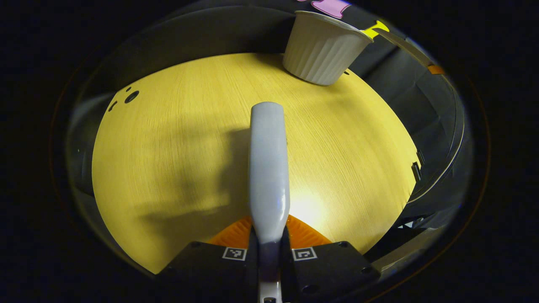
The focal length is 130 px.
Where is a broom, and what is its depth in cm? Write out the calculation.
Pixel: (268, 168)
Endpoints: (249, 202), (289, 202)
Span in the image = 289 - 249 = 40 px
Actual span ≈ 3.1 cm
Distance from the camera = focal length × actual span / span in the image = 130 × 3.1 / 40 = 10.1 cm
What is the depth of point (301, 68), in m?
0.234
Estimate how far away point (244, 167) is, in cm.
16.1
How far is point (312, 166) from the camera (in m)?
0.183
